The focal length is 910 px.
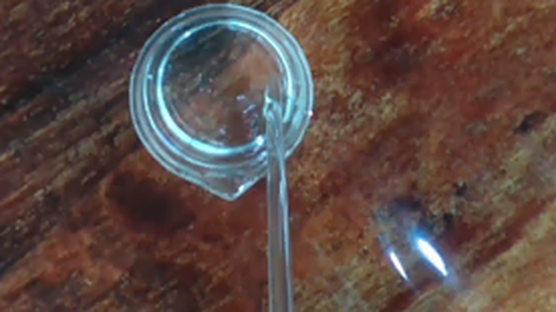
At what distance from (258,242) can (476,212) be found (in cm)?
13.2

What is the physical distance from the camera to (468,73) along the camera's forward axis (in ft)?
1.76

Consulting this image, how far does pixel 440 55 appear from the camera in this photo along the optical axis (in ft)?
1.75

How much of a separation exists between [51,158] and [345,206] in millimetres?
176

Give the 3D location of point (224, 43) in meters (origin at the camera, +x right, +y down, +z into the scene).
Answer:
(-0.030, -0.064, 0.513)

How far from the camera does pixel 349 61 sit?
53.3cm

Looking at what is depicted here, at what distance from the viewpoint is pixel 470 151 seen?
0.54m

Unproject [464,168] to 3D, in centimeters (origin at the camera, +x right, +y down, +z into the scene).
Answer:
(11.2, 0.7, 54.4)

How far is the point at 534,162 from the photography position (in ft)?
1.79

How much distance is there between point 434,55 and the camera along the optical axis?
1.752ft

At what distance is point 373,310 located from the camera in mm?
553

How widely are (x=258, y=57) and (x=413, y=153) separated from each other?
11.1cm

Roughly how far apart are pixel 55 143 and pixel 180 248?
96mm

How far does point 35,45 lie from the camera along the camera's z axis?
52.5cm

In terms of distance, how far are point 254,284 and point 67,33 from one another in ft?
0.61

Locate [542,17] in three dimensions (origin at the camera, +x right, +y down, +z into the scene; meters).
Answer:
(0.157, -0.082, 0.533)

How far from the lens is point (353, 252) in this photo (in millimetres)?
548

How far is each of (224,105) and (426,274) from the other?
0.16 metres
